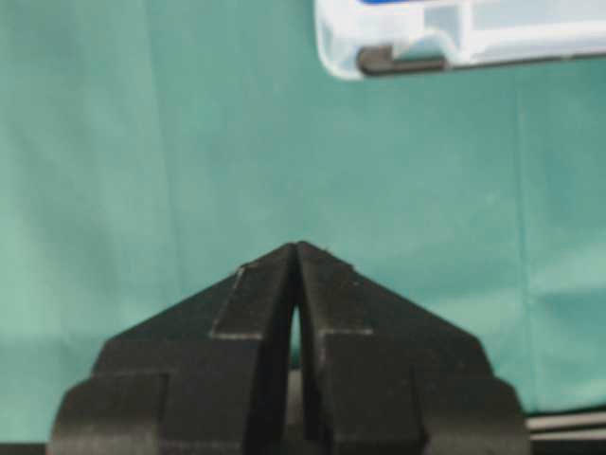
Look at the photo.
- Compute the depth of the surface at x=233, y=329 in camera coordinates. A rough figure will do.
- about 9 cm
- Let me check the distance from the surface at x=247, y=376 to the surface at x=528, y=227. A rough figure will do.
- about 38 cm
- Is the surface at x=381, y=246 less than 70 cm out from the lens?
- yes
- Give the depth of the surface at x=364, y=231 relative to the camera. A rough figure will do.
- about 43 cm
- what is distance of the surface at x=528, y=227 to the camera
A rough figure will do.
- about 42 cm
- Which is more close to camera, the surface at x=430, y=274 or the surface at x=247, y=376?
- the surface at x=247, y=376
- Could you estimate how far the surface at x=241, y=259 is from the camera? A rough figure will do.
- about 43 cm
